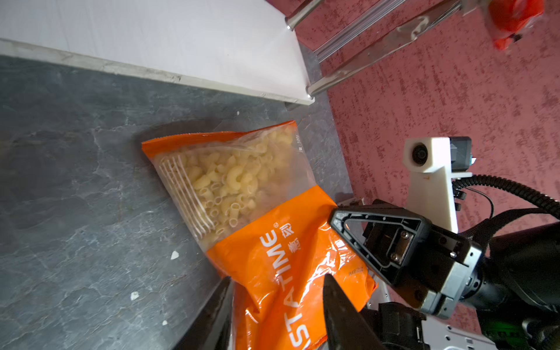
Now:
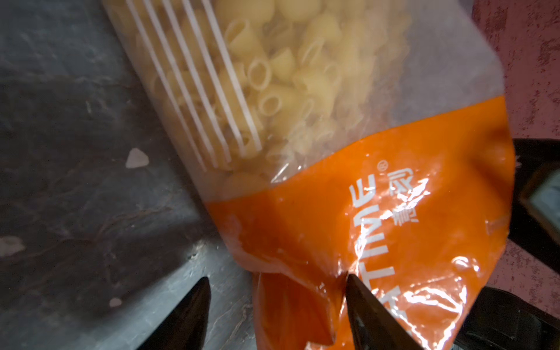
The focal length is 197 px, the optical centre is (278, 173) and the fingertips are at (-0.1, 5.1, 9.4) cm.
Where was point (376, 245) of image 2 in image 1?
[284, 265]
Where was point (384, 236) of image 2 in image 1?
[288, 259]
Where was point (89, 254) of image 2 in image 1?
[157, 298]
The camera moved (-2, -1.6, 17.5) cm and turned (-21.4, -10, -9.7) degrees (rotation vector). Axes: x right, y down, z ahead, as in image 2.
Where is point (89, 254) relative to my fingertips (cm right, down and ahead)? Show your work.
Match in image 1: (157, 298)
Lens distortion: small
With the camera's turn undone = (157, 298) rotated by (21.4, 10, 9.7) degrees = (202, 191)
Disparity in x = 202 - 89 = 113 px
Pixels from centre = 202 - 278 = -76 px
Depth = (focal length * move right - pixels from centre * move ahead) / disparity = (197 * (-2) - (-76) * 17.5) / 113 = (-394 - (-1330)) / 113 = 936 / 113 = 8.3 cm
Right of the camera: about -7.9 cm
Down from the camera: about 3.2 cm
Offset = (right, down, depth) - fingertips = (-7.9, 3.2, 8.3) - (-0.1, 5.1, 9.4) = (-7.8, -1.9, -1.1) cm
Is that point where the fingertips would close? no
